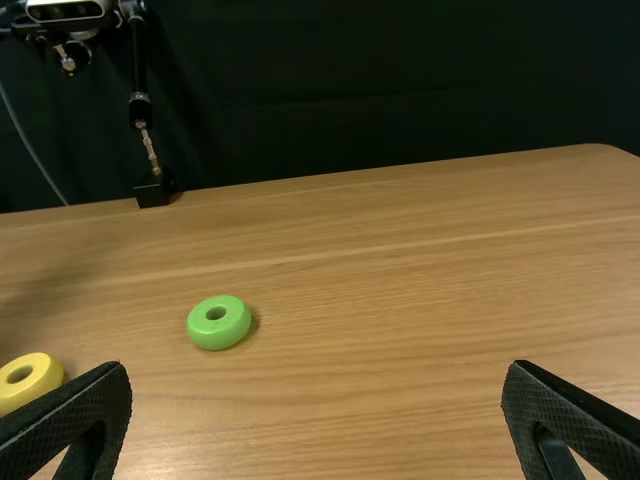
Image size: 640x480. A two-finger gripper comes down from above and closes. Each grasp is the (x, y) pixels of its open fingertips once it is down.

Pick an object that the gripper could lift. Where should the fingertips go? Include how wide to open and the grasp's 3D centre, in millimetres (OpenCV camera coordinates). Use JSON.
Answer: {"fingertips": [[177, 343], [262, 313]], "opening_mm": 74, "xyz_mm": [-79, 74, 333]}

